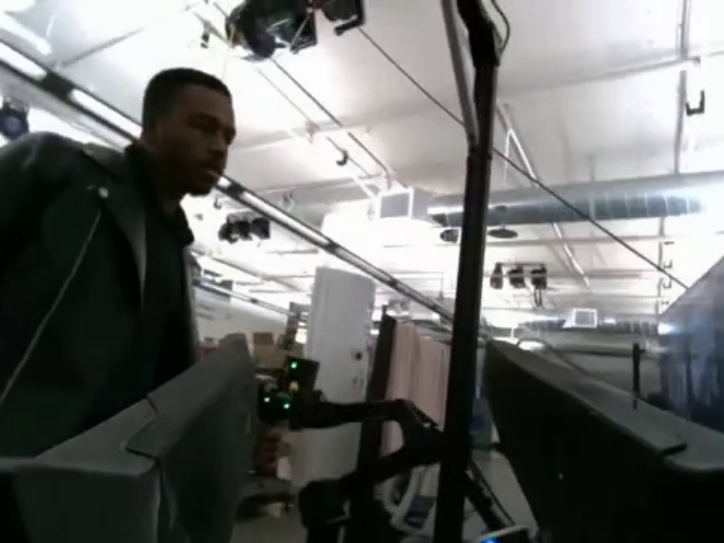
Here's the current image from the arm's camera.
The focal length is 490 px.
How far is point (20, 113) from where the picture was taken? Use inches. 102.7 inches.
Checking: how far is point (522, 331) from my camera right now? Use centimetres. 500.8 centimetres.
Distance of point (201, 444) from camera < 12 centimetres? Yes.
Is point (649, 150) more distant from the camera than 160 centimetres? Yes.
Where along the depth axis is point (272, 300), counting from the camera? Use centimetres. 474.5 centimetres.
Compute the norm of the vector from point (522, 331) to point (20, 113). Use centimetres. 451.1 centimetres.
